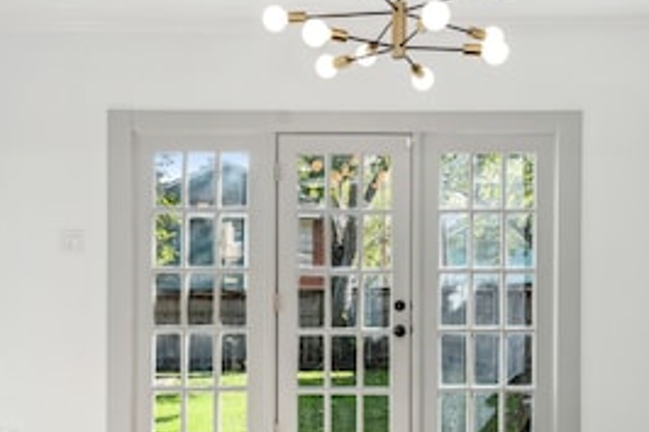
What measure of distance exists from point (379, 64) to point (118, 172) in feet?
5.33

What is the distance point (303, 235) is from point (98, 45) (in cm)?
161

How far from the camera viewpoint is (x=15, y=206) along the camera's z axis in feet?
17.8

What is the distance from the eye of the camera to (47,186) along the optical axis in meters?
5.45

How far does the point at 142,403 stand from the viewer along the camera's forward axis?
17.7ft

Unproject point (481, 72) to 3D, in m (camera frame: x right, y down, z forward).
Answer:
(0.91, -0.82, 5.44)

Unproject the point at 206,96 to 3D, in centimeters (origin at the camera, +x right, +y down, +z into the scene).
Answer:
(-68, -68, 551)

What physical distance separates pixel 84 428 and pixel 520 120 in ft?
10.1

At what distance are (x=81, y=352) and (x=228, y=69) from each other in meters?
1.84

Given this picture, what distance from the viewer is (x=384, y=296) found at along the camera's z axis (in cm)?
544

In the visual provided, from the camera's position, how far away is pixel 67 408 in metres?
5.35

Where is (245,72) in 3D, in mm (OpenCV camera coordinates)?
(-457, -823, 5512)

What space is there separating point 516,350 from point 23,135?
10.2 ft

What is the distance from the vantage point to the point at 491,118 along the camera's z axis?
5.44 meters

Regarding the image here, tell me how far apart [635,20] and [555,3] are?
1.95 feet

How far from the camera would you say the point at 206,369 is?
17.8 ft

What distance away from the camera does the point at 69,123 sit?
5.48 metres

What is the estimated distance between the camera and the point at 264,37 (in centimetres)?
552
